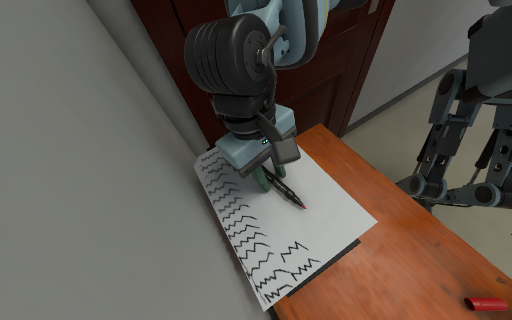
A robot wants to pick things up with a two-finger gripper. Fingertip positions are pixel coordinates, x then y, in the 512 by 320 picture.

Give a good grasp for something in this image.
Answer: [[475, 289], [493, 318]]

